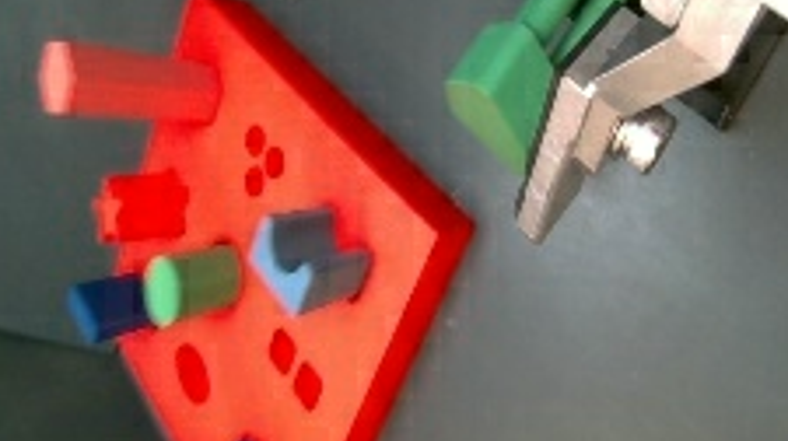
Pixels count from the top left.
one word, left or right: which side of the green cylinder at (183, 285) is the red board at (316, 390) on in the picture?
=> right
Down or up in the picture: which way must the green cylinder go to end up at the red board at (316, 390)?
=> down
